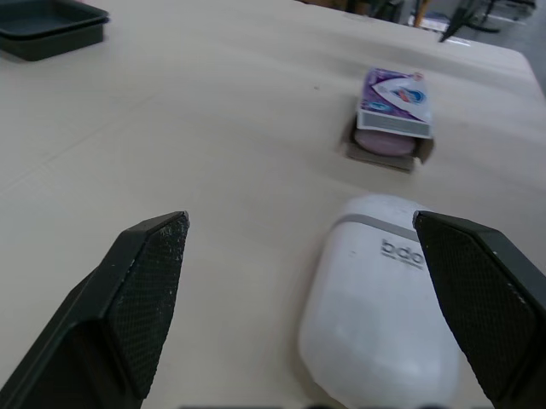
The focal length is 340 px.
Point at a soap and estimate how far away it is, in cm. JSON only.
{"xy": [385, 142], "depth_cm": 26.1}
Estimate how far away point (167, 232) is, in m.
0.09
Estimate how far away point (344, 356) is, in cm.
12.1
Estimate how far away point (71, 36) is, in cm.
35.1
